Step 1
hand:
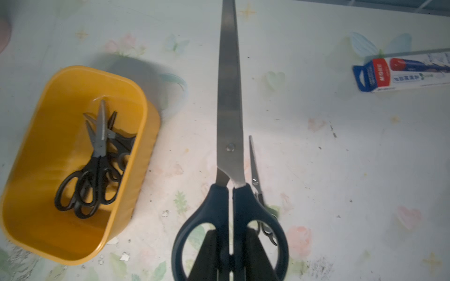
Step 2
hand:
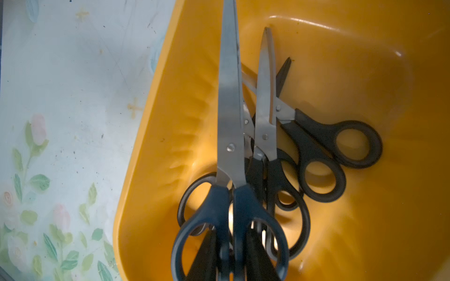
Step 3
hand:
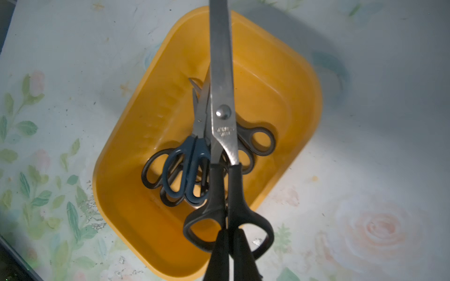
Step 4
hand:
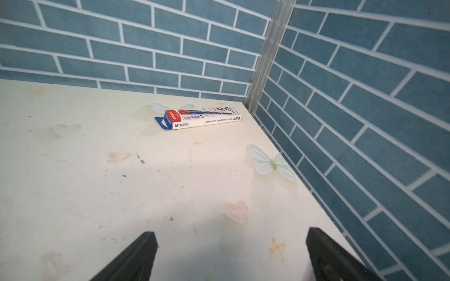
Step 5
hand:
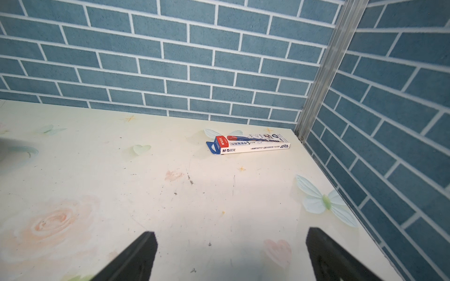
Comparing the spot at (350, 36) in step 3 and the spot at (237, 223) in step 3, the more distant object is the spot at (350, 36) in step 3.
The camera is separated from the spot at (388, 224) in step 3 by 18.0 centimetres.
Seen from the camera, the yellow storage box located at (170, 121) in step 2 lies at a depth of 12.5 centimetres.
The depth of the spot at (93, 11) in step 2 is 19.7 centimetres.
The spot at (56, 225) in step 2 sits 24.4 centimetres from the camera.
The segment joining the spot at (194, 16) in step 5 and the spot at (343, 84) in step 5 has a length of 38.5 centimetres.
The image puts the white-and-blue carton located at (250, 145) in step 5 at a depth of 36.9 centimetres.
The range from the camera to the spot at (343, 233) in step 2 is 13.2 centimetres.
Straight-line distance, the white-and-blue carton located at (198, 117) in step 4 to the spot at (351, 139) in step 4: 30.3 centimetres.
